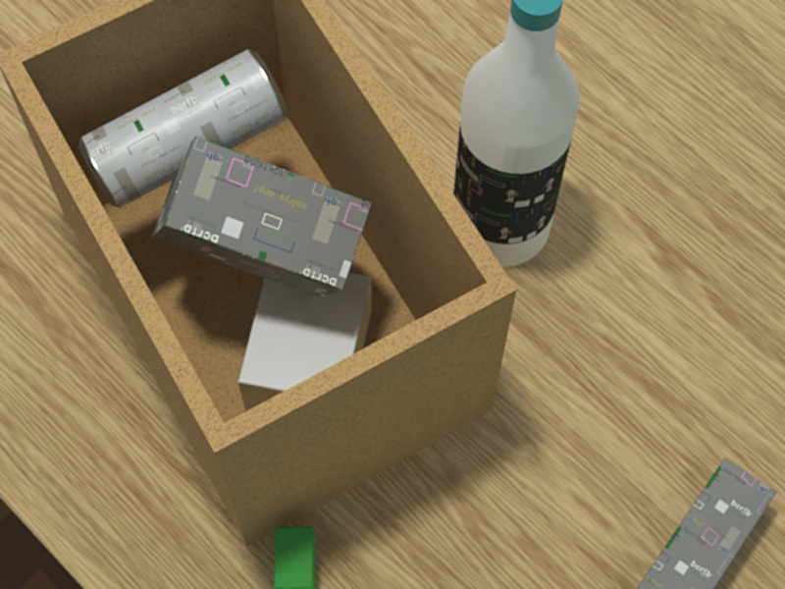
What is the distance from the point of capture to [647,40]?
3.986ft

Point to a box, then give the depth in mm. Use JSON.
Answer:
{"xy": [262, 219], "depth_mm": 969}

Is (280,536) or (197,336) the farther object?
(197,336)

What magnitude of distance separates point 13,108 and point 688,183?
53.0cm

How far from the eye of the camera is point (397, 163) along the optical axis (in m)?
0.94

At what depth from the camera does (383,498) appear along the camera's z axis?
1.06 meters

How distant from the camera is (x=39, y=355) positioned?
1.10 metres

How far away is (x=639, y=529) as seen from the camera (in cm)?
105.7

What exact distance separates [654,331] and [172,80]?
0.39 metres

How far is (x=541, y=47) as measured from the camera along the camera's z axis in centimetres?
90.1

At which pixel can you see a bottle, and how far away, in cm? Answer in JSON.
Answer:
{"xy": [516, 133], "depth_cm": 95.8}

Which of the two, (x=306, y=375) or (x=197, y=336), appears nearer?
(x=306, y=375)

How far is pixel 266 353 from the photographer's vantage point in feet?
3.40

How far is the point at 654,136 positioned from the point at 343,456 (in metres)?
0.38

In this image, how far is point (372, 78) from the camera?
37.19 inches

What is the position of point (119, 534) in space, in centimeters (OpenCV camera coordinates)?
(-19.1, 16.7, 105.3)

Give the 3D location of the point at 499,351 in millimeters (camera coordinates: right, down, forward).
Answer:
(70, 37, 977)

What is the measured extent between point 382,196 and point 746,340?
0.30 meters

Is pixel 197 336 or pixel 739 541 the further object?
pixel 197 336
